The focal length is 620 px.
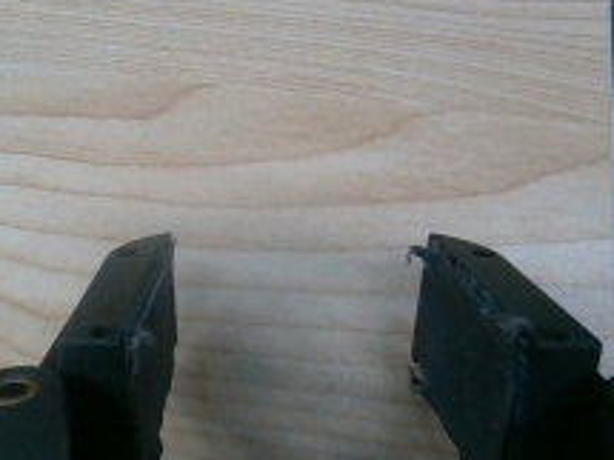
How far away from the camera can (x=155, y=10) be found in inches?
6.69

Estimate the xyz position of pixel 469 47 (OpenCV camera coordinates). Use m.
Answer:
(0.038, -0.044, 0.157)

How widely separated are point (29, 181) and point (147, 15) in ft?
0.197

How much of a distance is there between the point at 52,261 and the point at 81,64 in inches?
2.36

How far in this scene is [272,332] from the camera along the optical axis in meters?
0.116

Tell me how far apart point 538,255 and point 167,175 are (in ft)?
0.257

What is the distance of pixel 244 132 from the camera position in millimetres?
144

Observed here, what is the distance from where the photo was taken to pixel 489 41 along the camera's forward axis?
0.516ft

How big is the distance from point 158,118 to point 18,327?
5.9cm

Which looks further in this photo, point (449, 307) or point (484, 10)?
point (484, 10)

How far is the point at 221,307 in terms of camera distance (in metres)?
0.119

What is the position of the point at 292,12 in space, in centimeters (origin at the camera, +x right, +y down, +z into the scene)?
(-0.4, -5.7, 16.6)

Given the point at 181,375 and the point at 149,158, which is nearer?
the point at 181,375

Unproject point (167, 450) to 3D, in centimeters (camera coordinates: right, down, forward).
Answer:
(-2.4, 3.8, 10.4)

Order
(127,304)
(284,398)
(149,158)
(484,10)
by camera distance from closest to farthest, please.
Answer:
1. (127,304)
2. (284,398)
3. (149,158)
4. (484,10)

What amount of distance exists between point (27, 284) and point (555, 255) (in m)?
0.105

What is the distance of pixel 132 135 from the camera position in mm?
144

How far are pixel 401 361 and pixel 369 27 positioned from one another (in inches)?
3.54

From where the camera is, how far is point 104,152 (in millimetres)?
141

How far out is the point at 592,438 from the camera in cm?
6.9

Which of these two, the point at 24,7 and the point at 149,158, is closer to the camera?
the point at 149,158

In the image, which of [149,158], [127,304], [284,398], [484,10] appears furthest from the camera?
[484,10]

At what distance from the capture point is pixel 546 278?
0.397 feet
